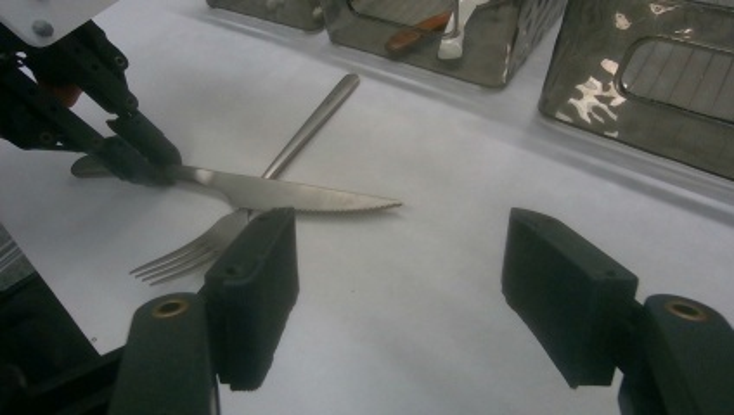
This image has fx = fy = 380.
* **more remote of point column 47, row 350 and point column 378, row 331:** point column 47, row 350
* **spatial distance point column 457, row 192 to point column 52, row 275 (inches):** 9.2
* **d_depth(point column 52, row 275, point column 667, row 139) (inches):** 1.1
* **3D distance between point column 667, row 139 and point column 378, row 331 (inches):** 6.7
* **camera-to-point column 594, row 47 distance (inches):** 6.9
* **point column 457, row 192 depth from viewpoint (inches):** 8.1
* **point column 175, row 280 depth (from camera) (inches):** 7.8
